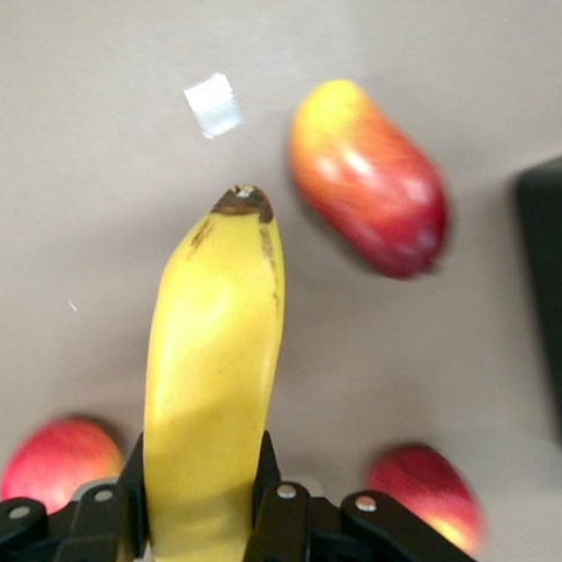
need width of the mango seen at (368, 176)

61 mm

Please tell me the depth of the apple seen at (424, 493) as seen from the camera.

295 mm

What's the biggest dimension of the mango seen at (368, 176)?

113 mm

